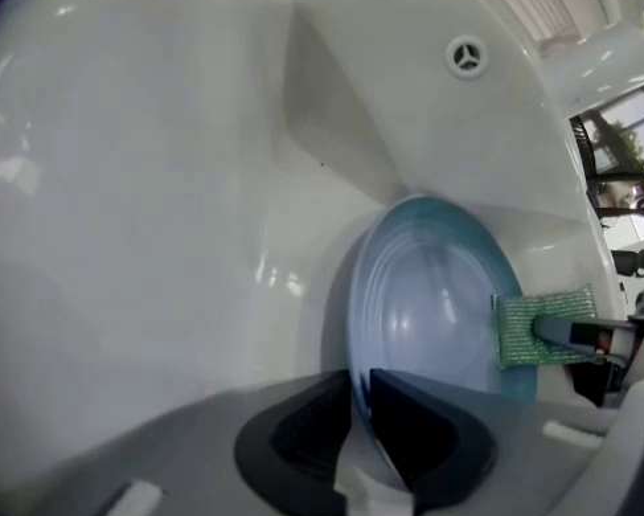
Find the distance between the blue plate @ (427, 315) and the camera. Roughly is fine. Answer: 135 mm
How much distance separates the camera from the spot at (439, 117)? Roughly is fine. Answer: 106 mm
Depth of the spot at (262, 162) from the viewer? Roughly is fine. Answer: 107 mm
Seen from the camera, which is farther off, the spot at (385, 351) or the spot at (229, 345)? Answer: the spot at (385, 351)
Would you say the spot at (540, 322) is behind the spot at (217, 253), depth-wise, from the camera's view? Answer: yes
distance from the spot at (385, 351) to the blue plate @ (427, 315)? Roughly is fine. Answer: 48 mm
What's the distance between the spot at (229, 345) and the spot at (540, 322)? Roughly is fine. Answer: 276 mm
From the spot at (439, 117), how far is the spot at (384, 238)? Roughly is fine. Answer: 95 mm
